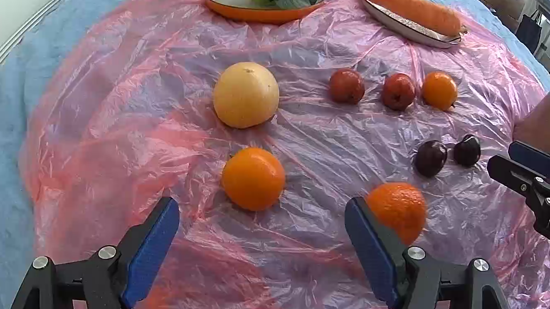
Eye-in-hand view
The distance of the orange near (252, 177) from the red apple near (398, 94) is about 0.15 m.
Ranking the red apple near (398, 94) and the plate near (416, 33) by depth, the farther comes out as the plate.
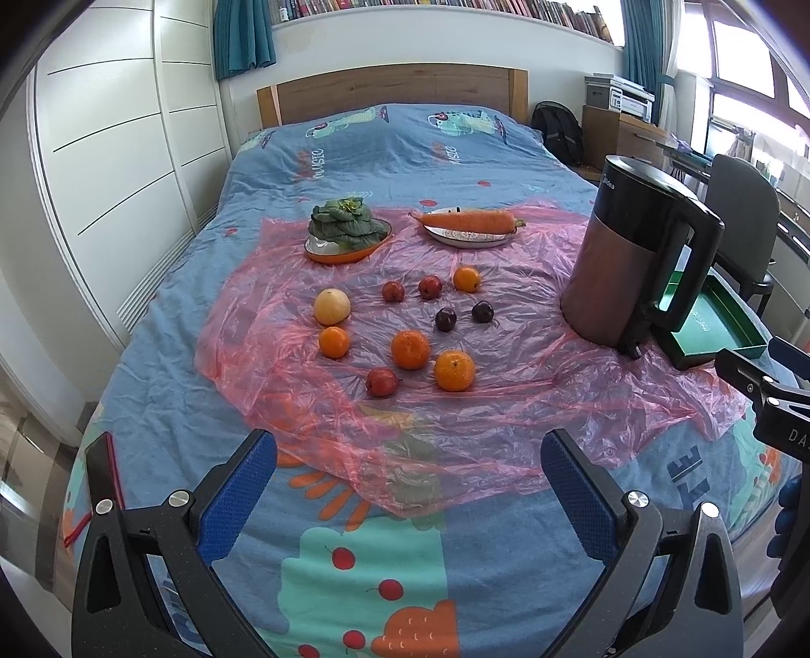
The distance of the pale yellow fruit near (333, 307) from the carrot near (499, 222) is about 0.36 m.
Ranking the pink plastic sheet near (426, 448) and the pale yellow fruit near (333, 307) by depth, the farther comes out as the pale yellow fruit.
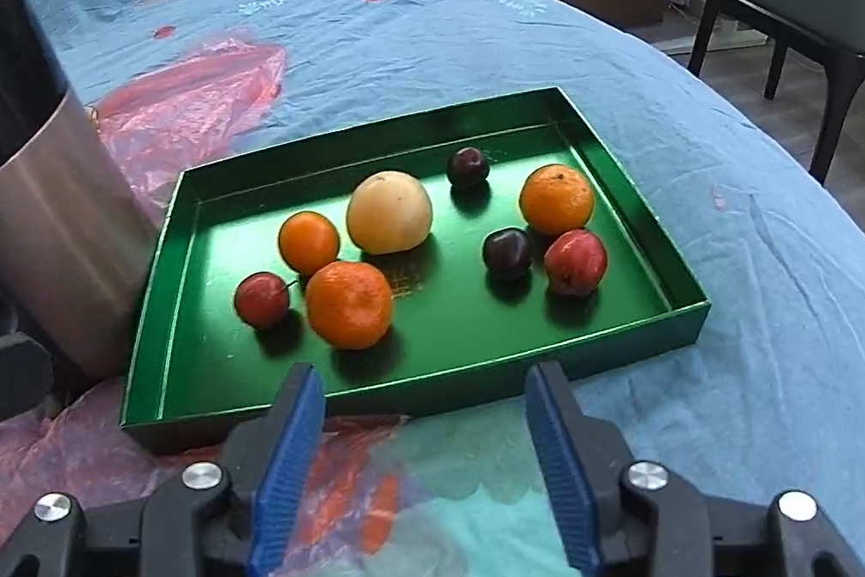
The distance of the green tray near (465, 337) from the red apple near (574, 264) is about 0.07 m.
